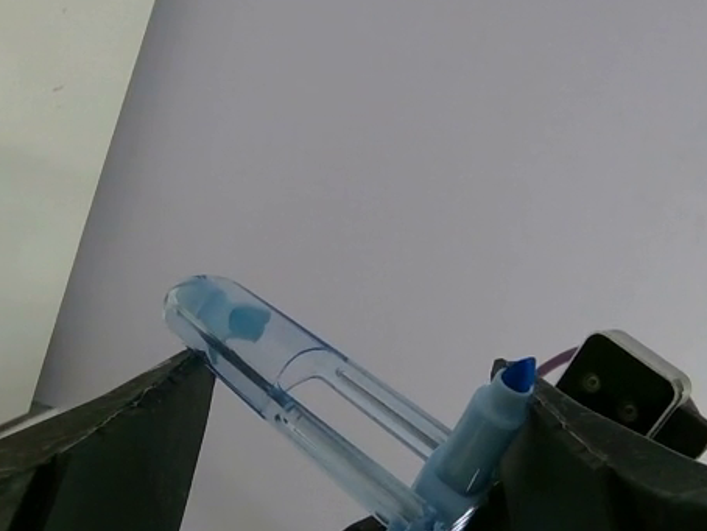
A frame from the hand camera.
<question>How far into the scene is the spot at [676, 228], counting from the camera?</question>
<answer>Its depth is about 68.7 centimeters.</answer>
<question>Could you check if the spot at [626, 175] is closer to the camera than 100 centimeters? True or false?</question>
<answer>true</answer>
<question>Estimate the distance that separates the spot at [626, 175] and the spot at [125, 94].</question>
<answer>It comes to 55.8 centimeters.</answer>
